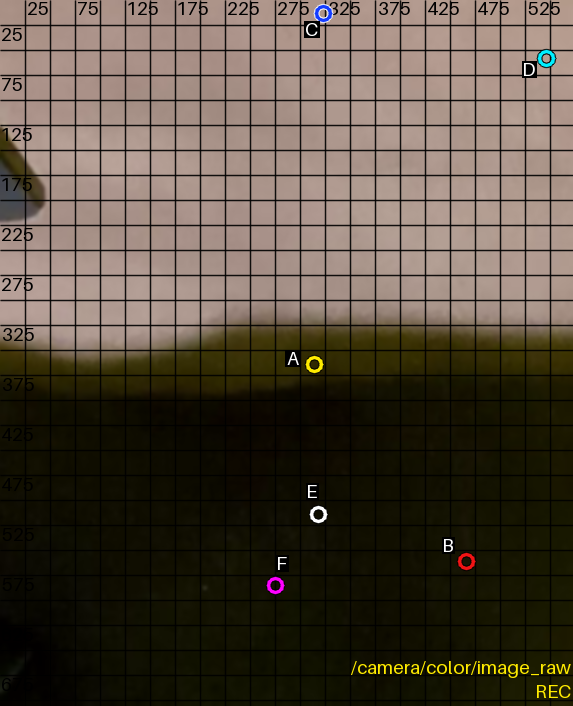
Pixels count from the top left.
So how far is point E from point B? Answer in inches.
Approximately 1.5 in
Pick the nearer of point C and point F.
Point F
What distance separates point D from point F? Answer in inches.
Approximately 6.6 in
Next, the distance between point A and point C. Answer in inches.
Approximately 3.6 in
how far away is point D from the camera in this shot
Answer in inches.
Approximately 8.4 in
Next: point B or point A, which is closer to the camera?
Point B
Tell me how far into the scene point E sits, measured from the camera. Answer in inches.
Approximately 6.4 in
